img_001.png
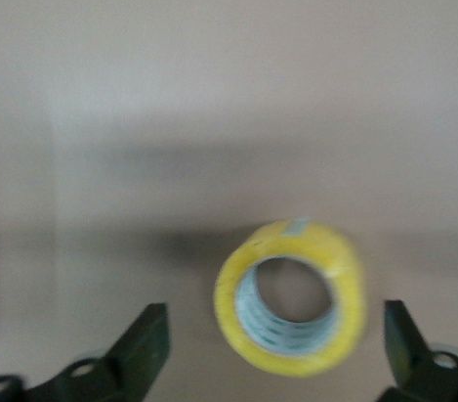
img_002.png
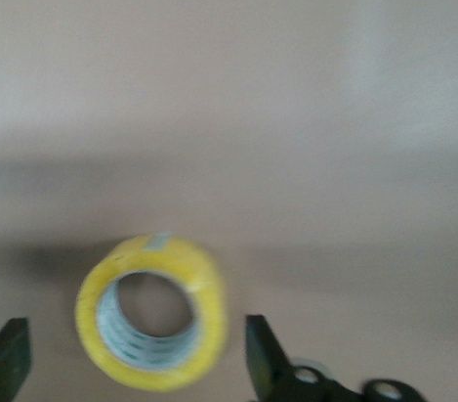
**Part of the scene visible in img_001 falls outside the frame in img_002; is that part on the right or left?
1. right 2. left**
2.

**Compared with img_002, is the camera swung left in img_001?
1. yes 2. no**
1.

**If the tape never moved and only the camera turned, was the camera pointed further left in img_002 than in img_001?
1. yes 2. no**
2.

